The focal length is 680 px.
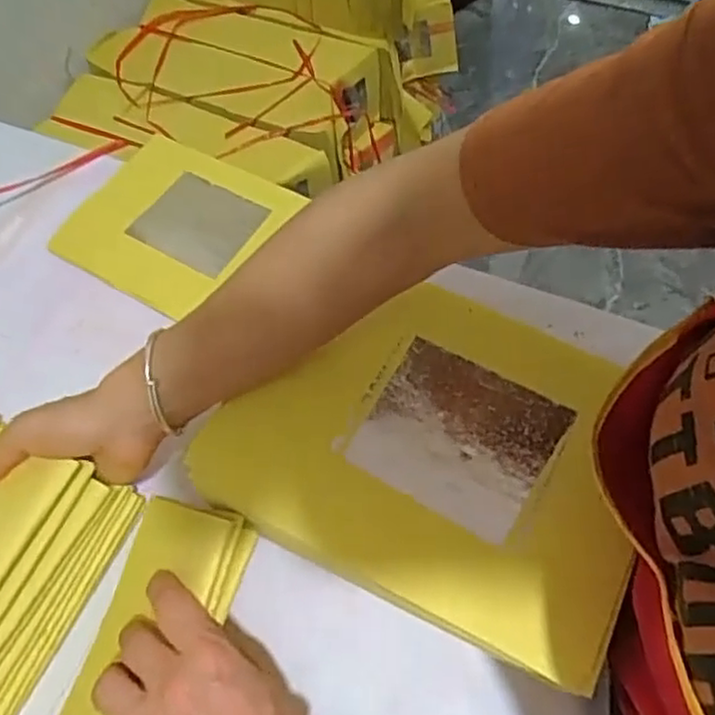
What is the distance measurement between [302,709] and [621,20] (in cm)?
228.3

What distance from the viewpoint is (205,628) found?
36.1cm

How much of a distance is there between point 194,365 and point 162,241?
27.5 cm

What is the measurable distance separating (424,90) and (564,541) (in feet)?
4.03

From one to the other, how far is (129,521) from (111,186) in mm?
326

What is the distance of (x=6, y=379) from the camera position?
572 mm

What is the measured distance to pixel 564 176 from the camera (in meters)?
0.26

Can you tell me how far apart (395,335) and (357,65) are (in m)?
0.89

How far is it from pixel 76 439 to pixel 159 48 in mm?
1001

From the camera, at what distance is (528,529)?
14.32 inches

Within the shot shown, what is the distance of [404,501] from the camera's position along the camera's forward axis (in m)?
0.37

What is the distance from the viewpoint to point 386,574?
1.177ft

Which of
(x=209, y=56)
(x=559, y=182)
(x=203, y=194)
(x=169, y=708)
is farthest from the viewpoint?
(x=209, y=56)

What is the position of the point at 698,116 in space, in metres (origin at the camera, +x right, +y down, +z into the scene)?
(0.116, -0.082, 0.221)

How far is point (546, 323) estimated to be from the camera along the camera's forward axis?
21.61 inches

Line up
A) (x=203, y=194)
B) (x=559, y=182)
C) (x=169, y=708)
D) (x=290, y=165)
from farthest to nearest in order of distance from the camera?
(x=290, y=165), (x=203, y=194), (x=169, y=708), (x=559, y=182)

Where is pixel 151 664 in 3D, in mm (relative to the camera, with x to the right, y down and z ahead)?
(-104, 152, 363)

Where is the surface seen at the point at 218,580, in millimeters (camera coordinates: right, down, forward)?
(-76, 119, 387)

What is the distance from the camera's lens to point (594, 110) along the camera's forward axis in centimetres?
24.4

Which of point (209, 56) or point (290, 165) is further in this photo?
point (209, 56)

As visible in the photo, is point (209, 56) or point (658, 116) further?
point (209, 56)

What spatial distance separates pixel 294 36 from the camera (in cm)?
117.2

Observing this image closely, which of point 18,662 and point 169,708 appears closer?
point 169,708
